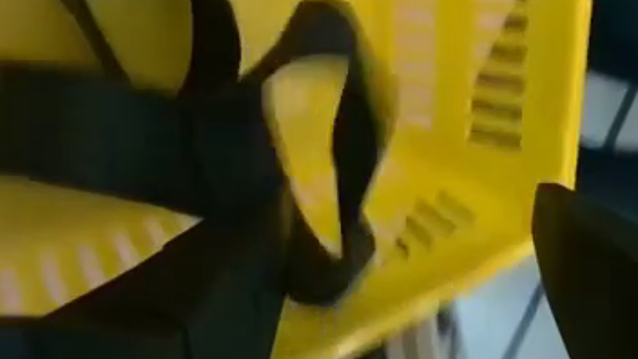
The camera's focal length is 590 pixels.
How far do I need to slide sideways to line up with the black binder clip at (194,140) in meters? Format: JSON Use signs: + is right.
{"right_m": -0.04}
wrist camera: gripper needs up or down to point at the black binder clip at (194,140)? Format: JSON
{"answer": "up"}
